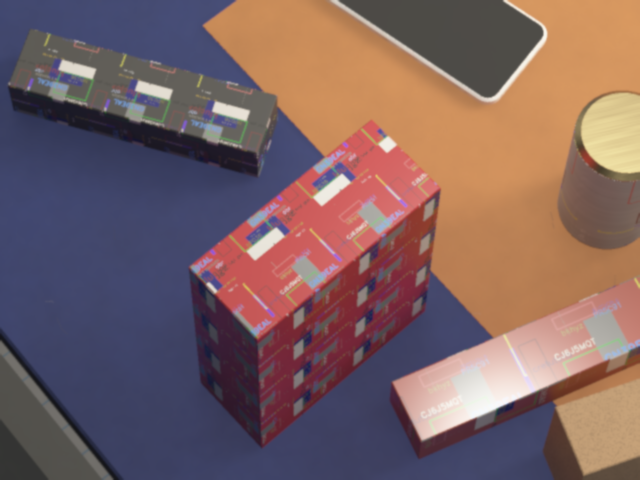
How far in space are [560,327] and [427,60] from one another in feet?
0.77

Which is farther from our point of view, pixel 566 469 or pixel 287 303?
pixel 566 469

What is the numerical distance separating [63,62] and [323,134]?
0.19 metres

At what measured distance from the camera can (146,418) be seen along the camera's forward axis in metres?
1.66

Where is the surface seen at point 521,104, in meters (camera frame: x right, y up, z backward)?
(0.143, 0.096, -1.758)

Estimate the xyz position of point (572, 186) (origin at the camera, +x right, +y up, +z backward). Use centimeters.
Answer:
(17.0, 3.6, -165.7)

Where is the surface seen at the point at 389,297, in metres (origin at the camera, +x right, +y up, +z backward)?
(0.045, -0.037, -1.605)

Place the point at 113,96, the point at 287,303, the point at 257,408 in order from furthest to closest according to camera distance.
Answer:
the point at 113,96
the point at 257,408
the point at 287,303

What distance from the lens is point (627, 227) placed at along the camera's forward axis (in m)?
1.68

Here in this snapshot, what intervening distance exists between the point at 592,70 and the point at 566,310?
0.21 metres

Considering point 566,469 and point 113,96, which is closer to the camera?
point 566,469

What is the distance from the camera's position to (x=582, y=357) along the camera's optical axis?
1641mm

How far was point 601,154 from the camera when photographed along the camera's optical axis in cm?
160.8

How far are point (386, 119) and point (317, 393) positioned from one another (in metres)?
0.22

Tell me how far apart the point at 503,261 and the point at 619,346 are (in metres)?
0.11

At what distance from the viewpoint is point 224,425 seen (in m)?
1.66

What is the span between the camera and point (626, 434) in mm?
1565

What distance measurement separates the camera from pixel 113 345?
168.4 centimetres

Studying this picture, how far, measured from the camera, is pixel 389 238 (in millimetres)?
1507

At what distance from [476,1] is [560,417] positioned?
1.171 ft

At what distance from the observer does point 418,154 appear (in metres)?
1.74

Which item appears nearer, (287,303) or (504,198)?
(287,303)

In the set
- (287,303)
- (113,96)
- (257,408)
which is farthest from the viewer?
(113,96)
